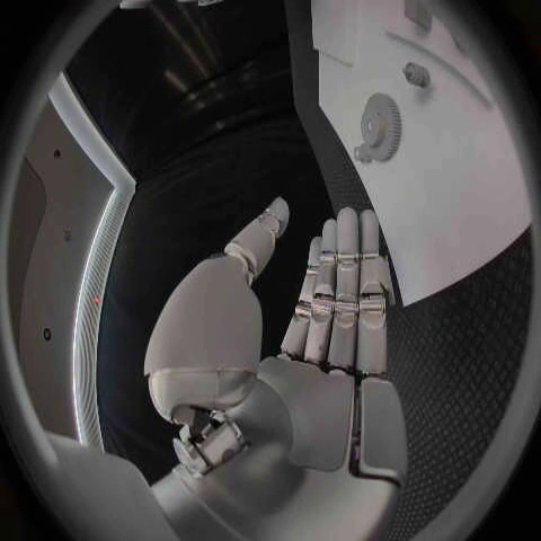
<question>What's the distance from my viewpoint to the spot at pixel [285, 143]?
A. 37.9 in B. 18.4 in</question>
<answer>A. 37.9 in</answer>
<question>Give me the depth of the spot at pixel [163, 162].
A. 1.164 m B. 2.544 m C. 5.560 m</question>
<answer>A. 1.164 m</answer>
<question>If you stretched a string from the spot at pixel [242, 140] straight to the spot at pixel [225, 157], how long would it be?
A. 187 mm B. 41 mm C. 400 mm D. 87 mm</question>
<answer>A. 187 mm</answer>
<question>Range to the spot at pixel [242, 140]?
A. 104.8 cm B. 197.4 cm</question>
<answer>A. 104.8 cm</answer>
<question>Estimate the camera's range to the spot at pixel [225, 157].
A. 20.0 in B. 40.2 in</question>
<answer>B. 40.2 in</answer>
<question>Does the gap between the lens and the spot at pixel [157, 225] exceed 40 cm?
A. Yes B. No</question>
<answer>A. Yes</answer>
